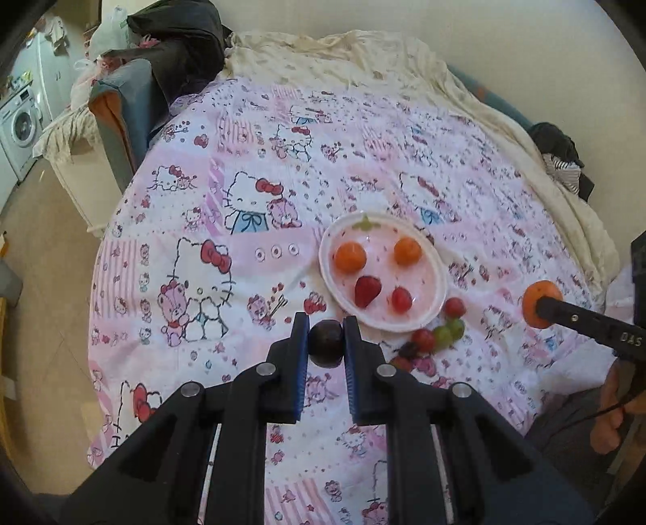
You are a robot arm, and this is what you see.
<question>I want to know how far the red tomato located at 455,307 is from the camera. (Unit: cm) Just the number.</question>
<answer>32.3</answer>
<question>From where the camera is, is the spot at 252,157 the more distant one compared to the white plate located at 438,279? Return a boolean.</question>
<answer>True</answer>
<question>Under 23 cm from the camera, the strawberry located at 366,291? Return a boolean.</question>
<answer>False</answer>
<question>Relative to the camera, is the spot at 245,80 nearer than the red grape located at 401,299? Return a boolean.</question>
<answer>False</answer>
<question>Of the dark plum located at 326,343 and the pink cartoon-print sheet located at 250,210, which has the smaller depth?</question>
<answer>dark plum</answer>
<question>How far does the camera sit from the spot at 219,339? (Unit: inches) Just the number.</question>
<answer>9.5</answer>
